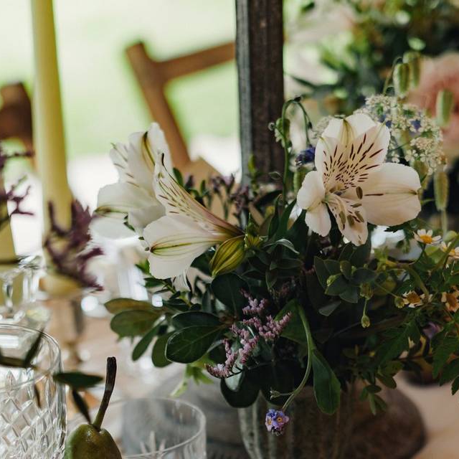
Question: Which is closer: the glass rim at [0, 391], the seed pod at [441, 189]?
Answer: The glass rim.

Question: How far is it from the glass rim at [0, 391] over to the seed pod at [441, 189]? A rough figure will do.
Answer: 31 centimeters.

